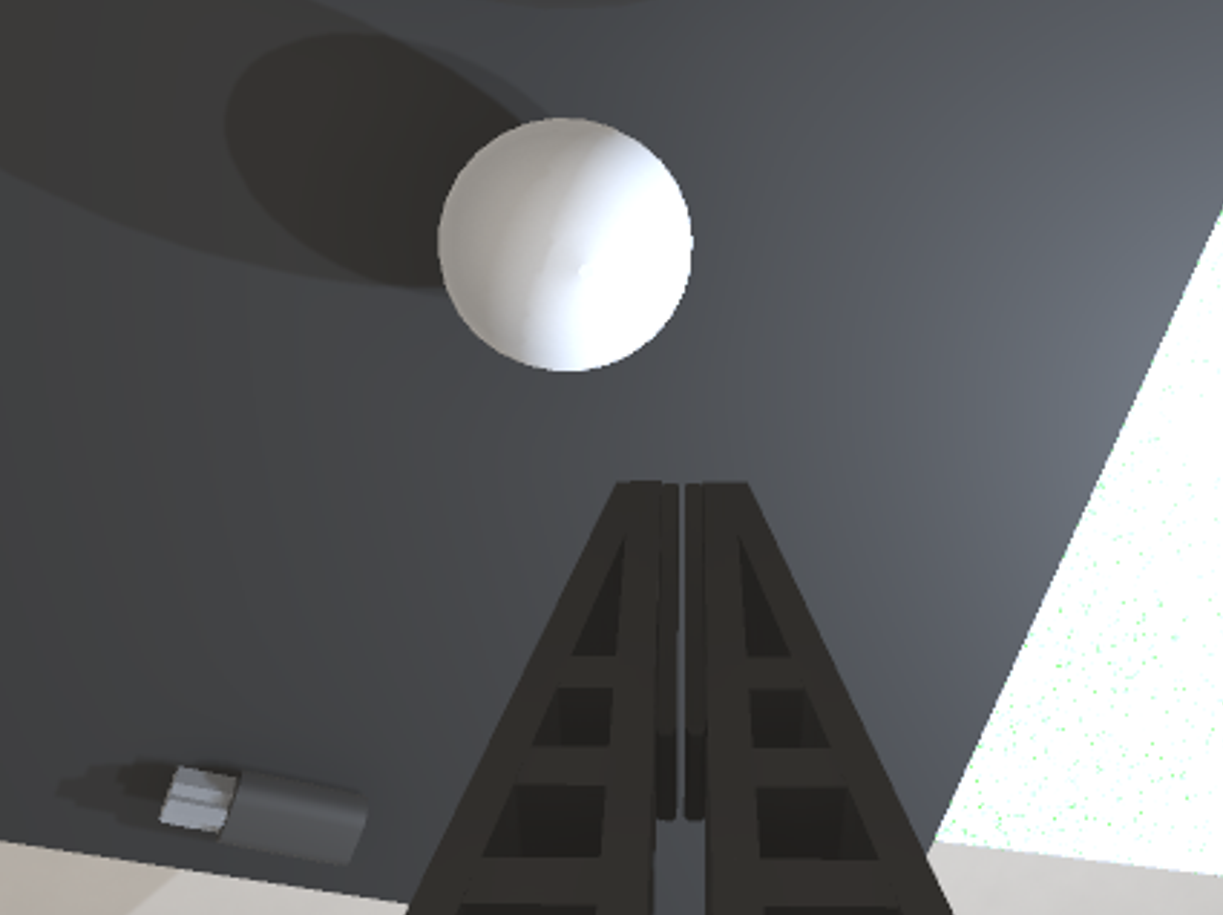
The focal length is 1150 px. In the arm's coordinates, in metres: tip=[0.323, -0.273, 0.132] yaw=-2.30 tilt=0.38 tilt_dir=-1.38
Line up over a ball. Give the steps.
Ball: at (565, 246)
Going straight down, the gripper lands at: (548, 285)
Gap right in the picture ≈ 0.003 m
Gap up in the picture ≈ 0.008 m
Picture right, in the arm's axes = (cos(yaw), sin(yaw)) = (cos(-2.30), sin(-2.30)) = (-0.666, -0.746)
Picture up, in the arm's axes = (-sin(yaw), cos(yaw)) = (0.746, -0.666)
Move = gap right · picture right + gap up · picture up = 0.003 · (-0.666, -0.746) + 0.008 · (0.746, -0.666) = (0.004, -0.008) m
New position = tip + move = (0.323, -0.273) + (0.004, -0.008) = (0.327, -0.281) m
Distance to move = √(0.004² + (-0.008)²) = 0.009 m
Lined up before the move (within 0.02 m)? 0.009 < 0.02, so yes
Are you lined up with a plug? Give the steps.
Plug: at (269, 812)
Going straight down, the gripper lands at: (548, 285)
Gap right in the picture ≈ -0.069 m
Gap up in the picture ≈ -0.146 m
Picture right, in the arm's axes = (cos(yaw), sin(yaw)) = (cos(-2.30), sin(-2.30)) = (-0.666, -0.746)
Picture up, in the arm's axes = (-sin(yaw), cos(yaw)) = (0.746, -0.666)
Move = gap right · picture right + gap up · picture up = -0.069 · (-0.666, -0.746) + (-0.146) · (0.746, -0.666) = (-0.063, 0.149) m
New position = tip + move = (0.323, -0.273) + (-0.063, 0.149) = (0.260, -0.124) m
Distance to move = √((-0.063)² + 0.149²) = 0.162 m
Lined up (within 0.02 m)? 0.162 ≥ 0.02, so no
